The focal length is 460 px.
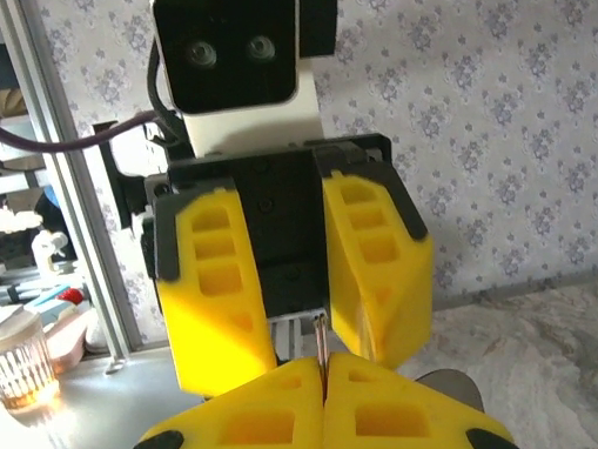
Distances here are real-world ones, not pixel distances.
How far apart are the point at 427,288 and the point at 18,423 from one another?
72.5 centimetres

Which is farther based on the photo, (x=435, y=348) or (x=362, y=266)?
(x=435, y=348)

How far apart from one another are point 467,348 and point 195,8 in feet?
1.975

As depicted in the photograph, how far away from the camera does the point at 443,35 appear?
65.4cm

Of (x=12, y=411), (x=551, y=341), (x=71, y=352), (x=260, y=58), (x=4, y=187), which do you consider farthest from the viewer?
(x=4, y=187)

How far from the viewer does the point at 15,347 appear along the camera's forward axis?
656mm

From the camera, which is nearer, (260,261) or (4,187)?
(260,261)

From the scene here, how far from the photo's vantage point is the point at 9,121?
80.2 centimetres

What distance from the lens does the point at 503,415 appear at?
0.501 meters

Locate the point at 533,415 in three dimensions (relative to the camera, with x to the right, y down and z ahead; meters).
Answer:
(0.254, 0.207, 0.490)

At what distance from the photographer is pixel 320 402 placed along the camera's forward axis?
73 mm

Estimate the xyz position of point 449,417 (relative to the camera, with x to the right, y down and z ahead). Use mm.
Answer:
(22, 28, 67)

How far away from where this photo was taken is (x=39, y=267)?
113.6cm

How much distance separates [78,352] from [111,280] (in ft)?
0.455

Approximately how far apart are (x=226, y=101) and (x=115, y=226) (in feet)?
2.116

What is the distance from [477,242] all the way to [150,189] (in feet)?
2.238

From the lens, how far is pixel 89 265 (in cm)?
73.4

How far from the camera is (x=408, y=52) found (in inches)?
26.01

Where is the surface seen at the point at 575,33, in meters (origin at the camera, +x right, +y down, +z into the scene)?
(0.414, -0.286, 0.653)

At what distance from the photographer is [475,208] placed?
0.735m

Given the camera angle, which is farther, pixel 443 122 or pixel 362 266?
pixel 443 122

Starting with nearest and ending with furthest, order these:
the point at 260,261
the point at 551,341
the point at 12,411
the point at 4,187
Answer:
the point at 260,261 < the point at 551,341 < the point at 12,411 < the point at 4,187

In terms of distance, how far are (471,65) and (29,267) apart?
3.781ft
